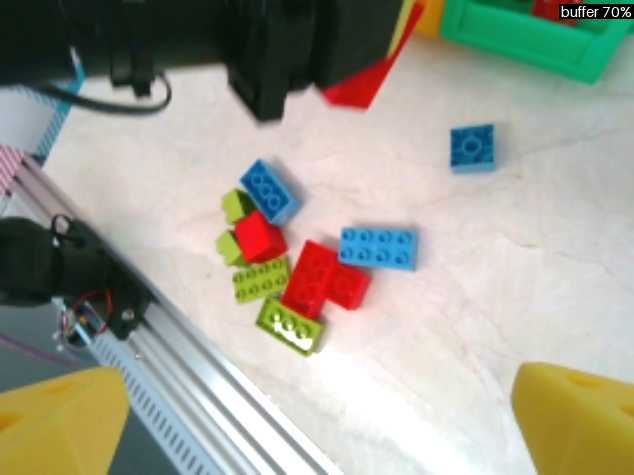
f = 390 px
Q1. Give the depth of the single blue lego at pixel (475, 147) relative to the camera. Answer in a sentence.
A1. The camera is separated from the single blue lego at pixel (475, 147) by 297 millimeters.

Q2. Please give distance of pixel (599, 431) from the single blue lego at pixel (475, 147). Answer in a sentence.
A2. The distance of pixel (599, 431) from the single blue lego at pixel (475, 147) is about 264 millimeters.

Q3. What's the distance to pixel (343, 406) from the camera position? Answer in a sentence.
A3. The photo places pixel (343, 406) at a depth of 334 millimeters.

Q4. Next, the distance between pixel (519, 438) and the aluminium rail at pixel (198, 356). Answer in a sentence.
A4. From pixel (519, 438) to the aluminium rail at pixel (198, 356) it is 304 millimeters.

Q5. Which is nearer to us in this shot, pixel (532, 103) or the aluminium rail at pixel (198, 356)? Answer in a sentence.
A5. Depth-wise, of pixel (532, 103) and the aluminium rail at pixel (198, 356), the nearer is pixel (532, 103).

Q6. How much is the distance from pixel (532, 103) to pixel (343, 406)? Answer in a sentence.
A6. As the crow flies, pixel (532, 103) to pixel (343, 406) is 291 millimeters.

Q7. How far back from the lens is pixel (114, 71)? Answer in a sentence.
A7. From the viewpoint of this photo, pixel (114, 71) is 133 millimeters away.

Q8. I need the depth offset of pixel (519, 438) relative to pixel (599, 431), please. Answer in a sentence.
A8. The depth of pixel (519, 438) exceeds that of pixel (599, 431) by 205 millimeters.

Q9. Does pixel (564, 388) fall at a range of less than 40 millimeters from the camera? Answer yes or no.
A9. No

